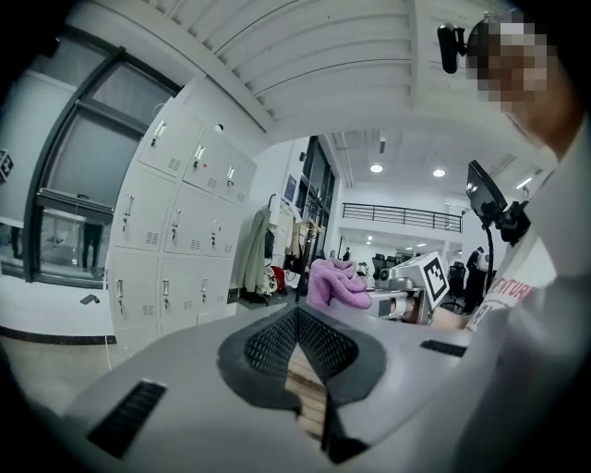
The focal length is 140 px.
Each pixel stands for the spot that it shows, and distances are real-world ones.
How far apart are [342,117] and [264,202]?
1579 millimetres

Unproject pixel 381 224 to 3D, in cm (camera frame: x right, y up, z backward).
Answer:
(418.3, 58.6, -620.2)

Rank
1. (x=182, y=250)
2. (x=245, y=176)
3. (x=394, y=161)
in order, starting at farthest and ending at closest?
(x=394, y=161) > (x=245, y=176) > (x=182, y=250)

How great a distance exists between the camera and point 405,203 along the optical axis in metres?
5.734

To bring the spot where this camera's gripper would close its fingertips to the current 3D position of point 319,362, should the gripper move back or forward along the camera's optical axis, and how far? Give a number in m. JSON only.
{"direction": "back", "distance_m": 0.034}

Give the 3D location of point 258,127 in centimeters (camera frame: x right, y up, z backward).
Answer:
(-56.2, 158.8, -170.8)

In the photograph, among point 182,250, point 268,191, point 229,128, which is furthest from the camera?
point 268,191

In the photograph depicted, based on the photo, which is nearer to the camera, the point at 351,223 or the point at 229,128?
the point at 229,128

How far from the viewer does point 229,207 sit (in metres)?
1.095

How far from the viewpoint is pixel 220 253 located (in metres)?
1.074

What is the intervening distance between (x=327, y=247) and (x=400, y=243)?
4.146 meters

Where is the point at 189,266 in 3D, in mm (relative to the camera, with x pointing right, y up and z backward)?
(-756, -217, -837)

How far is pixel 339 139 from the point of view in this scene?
14.631 ft

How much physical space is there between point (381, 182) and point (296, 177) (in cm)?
581.8

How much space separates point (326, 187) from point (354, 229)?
104.44 inches

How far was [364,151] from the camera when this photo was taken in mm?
4836

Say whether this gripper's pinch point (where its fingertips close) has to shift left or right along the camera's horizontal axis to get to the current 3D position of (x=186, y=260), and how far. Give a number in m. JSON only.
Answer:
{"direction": "left", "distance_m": 0.767}

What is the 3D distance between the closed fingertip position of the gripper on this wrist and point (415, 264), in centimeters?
16.4

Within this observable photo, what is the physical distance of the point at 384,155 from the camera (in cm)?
463.5

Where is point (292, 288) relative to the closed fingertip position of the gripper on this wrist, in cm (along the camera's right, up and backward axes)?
(-8.9, -97.3, -249.5)

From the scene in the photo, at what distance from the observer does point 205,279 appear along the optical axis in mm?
961

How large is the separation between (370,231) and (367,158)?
11.178 feet

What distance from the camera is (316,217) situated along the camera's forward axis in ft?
16.650

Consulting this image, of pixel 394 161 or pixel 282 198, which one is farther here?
pixel 394 161

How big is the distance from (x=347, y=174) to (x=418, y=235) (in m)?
4.526

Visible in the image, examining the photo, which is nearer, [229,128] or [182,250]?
[182,250]

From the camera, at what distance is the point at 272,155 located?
2108mm
